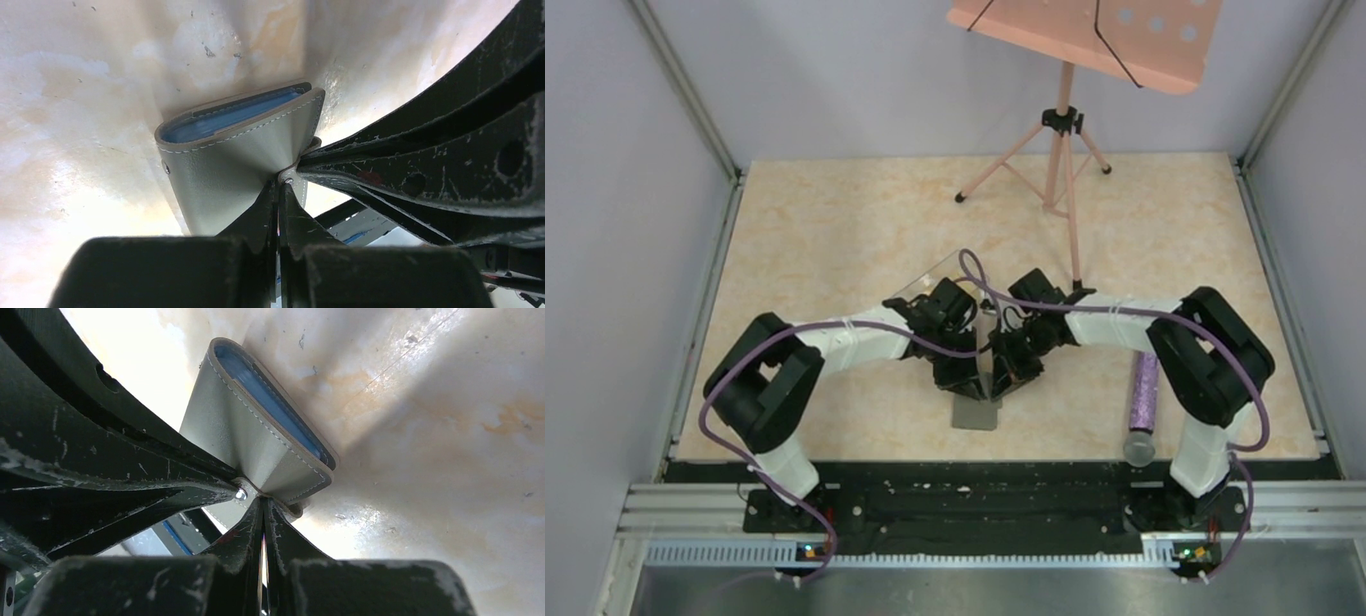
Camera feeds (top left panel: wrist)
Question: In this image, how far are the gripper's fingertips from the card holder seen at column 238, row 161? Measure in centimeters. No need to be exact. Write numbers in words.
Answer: four centimetres

